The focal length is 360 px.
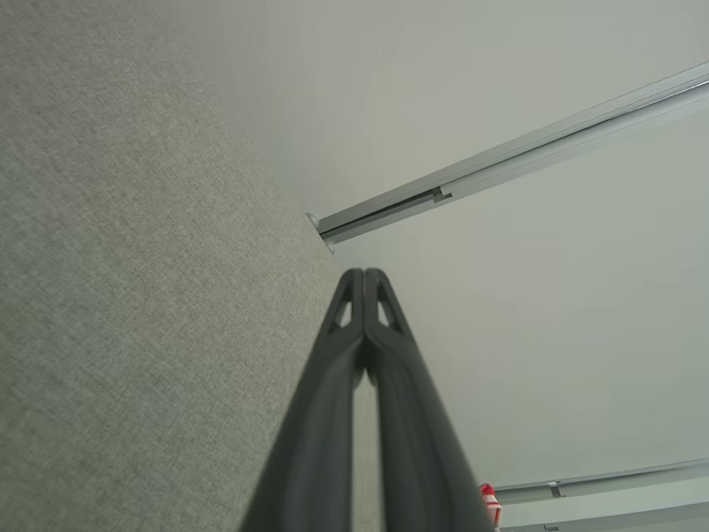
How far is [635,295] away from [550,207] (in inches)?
11.08

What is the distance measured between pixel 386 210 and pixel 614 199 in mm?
413

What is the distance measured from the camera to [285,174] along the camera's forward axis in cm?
69.0

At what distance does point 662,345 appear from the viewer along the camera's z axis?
0.754 m

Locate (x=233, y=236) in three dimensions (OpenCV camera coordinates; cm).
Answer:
(-9.2, -2.2, 27.5)

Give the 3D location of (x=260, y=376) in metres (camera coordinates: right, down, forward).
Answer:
(-0.064, 0.075, 0.250)

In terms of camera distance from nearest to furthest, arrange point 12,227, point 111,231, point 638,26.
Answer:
1. point 12,227
2. point 111,231
3. point 638,26

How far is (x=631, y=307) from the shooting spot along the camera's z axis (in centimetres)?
71.9

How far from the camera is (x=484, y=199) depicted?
65.6 centimetres

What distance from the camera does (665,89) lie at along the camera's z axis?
50.4cm

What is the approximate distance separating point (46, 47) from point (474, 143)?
562 mm

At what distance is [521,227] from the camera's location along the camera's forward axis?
2.203 ft

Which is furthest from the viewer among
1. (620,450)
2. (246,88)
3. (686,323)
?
(620,450)

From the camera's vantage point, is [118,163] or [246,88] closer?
[118,163]

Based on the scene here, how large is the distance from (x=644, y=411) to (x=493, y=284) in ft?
1.843

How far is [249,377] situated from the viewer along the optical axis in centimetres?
24.1

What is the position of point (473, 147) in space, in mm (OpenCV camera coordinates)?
(204, -205, 605)

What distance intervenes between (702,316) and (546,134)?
0.539m

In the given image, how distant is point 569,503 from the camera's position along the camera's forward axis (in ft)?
3.459

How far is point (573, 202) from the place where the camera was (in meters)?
0.629

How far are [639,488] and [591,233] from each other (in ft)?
2.954

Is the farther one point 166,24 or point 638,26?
point 638,26
